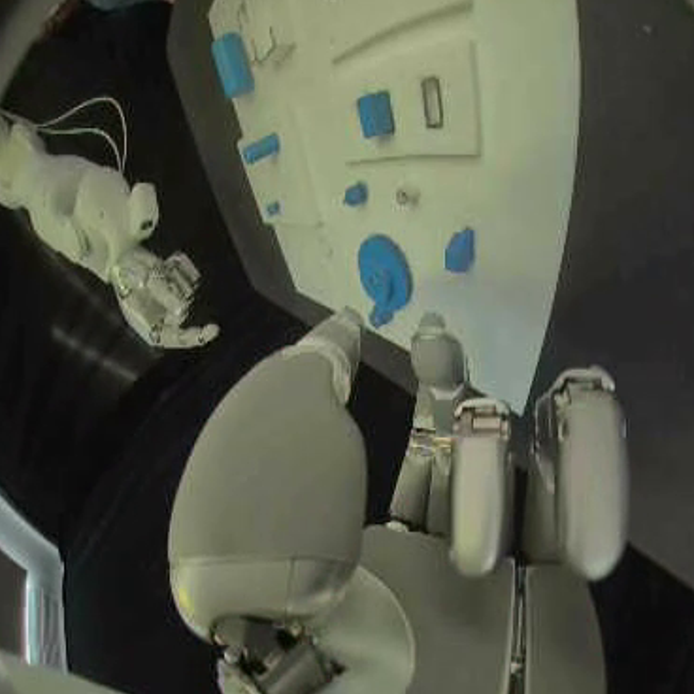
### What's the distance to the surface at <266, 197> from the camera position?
about 0.325m

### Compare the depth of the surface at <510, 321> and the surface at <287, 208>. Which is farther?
the surface at <287, 208>

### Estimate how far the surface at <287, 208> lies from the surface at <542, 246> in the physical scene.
about 0.277m

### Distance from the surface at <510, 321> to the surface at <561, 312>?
about 0.040m

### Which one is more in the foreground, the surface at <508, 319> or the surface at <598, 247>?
the surface at <598, 247>

